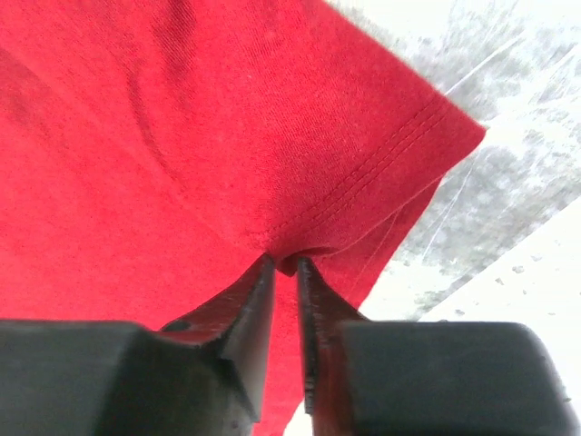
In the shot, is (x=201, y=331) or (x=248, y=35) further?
(x=248, y=35)

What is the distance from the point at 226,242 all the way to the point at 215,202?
0.031m

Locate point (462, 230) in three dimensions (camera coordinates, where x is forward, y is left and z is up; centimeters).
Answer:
(16.6, -7.7, -0.7)

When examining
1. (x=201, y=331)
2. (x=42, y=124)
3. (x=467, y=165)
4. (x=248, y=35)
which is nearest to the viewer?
(x=201, y=331)

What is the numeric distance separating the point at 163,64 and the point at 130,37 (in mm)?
11

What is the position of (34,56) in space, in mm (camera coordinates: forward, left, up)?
(106, 79, 48)

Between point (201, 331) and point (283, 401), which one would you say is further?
point (283, 401)

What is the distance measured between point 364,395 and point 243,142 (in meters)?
0.102

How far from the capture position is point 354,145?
0.118 meters

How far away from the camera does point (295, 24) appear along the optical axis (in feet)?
0.337

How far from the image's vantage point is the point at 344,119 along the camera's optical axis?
115mm

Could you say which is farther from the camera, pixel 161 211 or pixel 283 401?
pixel 283 401

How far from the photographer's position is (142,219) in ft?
0.500

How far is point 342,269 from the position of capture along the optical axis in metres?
0.174

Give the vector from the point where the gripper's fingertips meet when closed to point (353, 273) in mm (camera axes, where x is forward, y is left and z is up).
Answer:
(27, -33, -10)

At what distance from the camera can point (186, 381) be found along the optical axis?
4.9 cm

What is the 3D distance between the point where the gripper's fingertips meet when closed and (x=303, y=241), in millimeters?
15

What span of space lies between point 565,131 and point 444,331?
0.484 feet

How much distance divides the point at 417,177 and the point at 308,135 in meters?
0.041

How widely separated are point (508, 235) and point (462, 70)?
0.087 meters

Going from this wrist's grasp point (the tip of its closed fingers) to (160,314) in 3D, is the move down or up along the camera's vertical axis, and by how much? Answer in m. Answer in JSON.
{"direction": "down", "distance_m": 0.033}

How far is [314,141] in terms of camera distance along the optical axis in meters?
0.119

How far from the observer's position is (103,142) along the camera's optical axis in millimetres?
131

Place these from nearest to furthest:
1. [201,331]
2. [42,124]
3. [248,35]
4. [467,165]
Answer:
[201,331] < [248,35] < [42,124] < [467,165]

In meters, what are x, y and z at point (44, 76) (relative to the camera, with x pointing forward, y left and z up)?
(0.110, 0.079, 0.043)

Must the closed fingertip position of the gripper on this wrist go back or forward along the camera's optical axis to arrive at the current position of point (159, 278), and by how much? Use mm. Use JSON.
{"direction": "forward", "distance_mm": 23}

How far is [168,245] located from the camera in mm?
161
